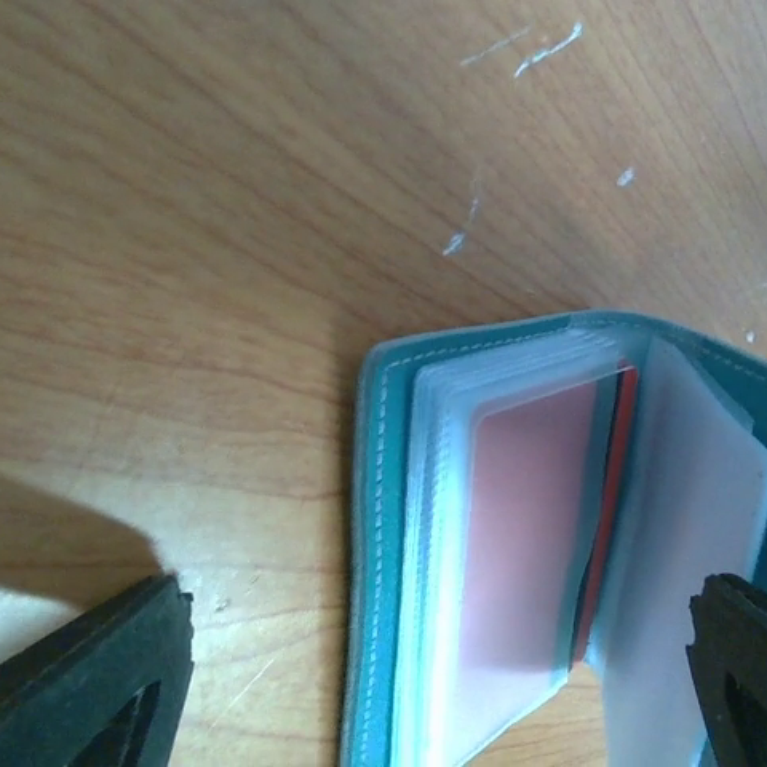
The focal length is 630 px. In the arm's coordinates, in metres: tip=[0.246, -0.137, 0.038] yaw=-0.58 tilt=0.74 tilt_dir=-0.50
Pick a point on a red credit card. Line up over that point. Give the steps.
Red credit card: pixel (609, 515)
Spot straight below the gripper: (349, 546)
Gap right in the picture ~ 0.064 m
Gap up in the picture ~ -0.016 m (measured in the arm's xy plane; from this camera angle, the point appears above the landing spot)
Picture right, in the arm's axes = (cos(yaw), sin(yaw)) = (cos(-0.58), sin(-0.58)) = (0.836, -0.548)
Picture up, in the arm's axes = (-sin(yaw), cos(yaw)) = (0.548, 0.836)
Move = gap right * picture right + gap up * picture up = 0.064 * (0.836, -0.548) + (-0.016) * (0.548, 0.836) = (0.045, -0.048) m
Goal = tip + move = (0.246, -0.137) + (0.045, -0.048) = (0.291, -0.185) m
Distance to move = sqrt(0.045**2 + (-0.048)**2) = 0.066 m
Lined up to begin with (within 0.02 m)? 0.066 >= 0.02, so no
